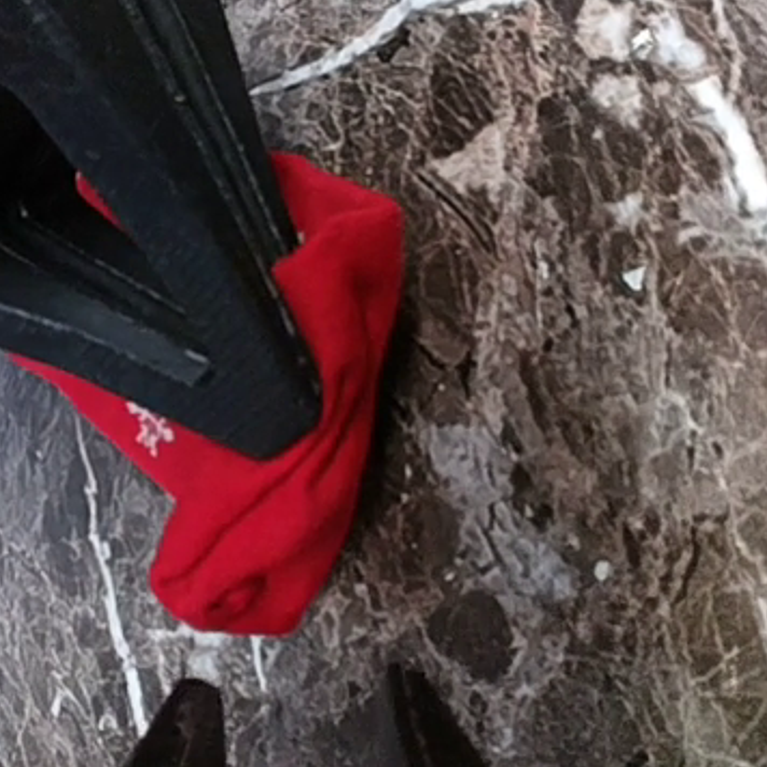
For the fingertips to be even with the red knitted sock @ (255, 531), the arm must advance 2.3 centimeters.
